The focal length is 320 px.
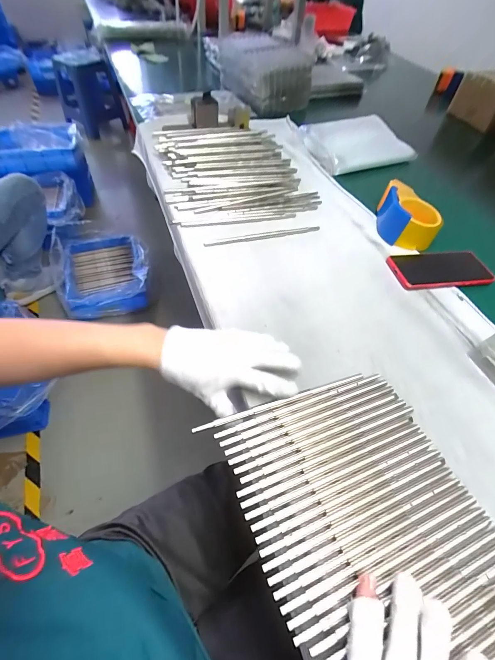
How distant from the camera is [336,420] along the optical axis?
36.2 centimetres

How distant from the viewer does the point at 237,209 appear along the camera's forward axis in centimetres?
60.3

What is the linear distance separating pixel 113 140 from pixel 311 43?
4.618 feet

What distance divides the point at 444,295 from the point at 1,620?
58.7 cm

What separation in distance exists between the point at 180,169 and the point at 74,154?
118.4 cm

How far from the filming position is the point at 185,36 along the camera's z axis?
124.8 cm

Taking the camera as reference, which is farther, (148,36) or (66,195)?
(66,195)

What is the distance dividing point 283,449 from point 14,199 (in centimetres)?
116.8

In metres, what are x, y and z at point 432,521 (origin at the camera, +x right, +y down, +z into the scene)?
(0.174, 0.180, 0.305)

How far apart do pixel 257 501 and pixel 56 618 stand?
0.171 m

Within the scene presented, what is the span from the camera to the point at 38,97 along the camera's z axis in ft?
6.624

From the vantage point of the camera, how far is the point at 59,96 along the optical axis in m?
2.013

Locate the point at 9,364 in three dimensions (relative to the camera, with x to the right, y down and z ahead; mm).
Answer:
(-234, 34, 318)

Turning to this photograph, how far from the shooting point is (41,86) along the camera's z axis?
2.006 metres

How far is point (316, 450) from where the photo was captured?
0.340 metres

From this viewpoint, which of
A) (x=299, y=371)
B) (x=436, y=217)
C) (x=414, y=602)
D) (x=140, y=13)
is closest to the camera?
(x=414, y=602)

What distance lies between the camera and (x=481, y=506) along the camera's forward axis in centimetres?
31.8

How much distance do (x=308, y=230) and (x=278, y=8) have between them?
1.611 meters

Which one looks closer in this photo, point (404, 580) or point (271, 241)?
point (404, 580)

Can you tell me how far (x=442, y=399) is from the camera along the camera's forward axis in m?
0.396

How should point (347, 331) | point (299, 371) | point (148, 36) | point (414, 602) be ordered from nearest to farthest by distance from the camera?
point (414, 602) → point (299, 371) → point (347, 331) → point (148, 36)

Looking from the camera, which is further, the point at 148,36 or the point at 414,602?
the point at 148,36

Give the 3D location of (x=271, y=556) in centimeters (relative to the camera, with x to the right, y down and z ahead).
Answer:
(2.1, 19.7, 28.2)
